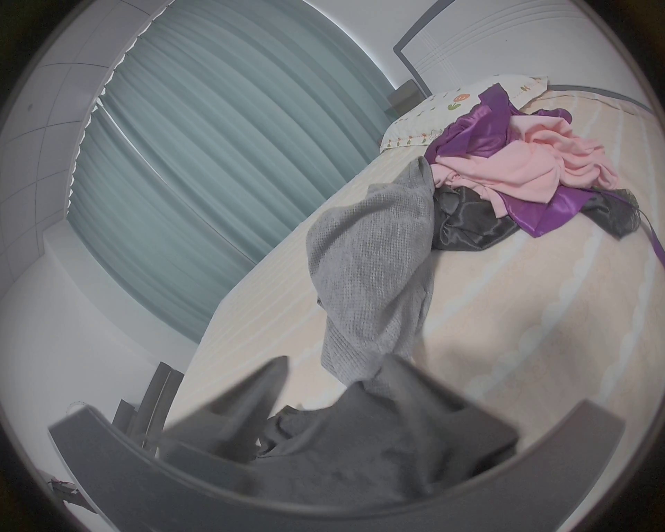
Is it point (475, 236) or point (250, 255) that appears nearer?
point (475, 236)

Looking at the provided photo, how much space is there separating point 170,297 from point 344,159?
7.289 ft

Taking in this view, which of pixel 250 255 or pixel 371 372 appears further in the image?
pixel 250 255

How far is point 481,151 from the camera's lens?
5.78 inches

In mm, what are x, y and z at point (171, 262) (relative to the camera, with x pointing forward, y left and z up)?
(1352, 1529, 35)

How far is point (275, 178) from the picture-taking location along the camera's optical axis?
3.790 feet

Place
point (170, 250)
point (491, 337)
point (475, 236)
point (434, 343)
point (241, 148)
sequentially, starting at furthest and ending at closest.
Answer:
point (170, 250)
point (241, 148)
point (475, 236)
point (434, 343)
point (491, 337)

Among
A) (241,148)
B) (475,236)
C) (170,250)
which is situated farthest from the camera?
(170,250)

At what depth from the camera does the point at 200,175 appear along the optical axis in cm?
104.6

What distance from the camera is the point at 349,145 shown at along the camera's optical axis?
1.100 m

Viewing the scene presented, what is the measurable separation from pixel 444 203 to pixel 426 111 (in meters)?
0.531

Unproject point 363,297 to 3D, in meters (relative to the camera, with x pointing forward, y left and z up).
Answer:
(0.144, -0.026, -0.025)

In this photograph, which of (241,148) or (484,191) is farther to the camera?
(241,148)

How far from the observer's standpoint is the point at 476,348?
116 millimetres

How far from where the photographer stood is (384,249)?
164mm

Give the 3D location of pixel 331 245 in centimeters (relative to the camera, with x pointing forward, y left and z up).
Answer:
(19.4, 0.1, 2.3)

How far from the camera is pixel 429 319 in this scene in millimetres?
167

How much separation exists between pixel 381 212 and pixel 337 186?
3.863 ft

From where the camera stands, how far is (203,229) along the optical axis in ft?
4.127

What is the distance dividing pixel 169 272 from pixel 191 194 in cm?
86.6

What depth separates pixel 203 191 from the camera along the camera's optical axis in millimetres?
1108

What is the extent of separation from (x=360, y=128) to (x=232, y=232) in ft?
4.060

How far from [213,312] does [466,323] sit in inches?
85.82
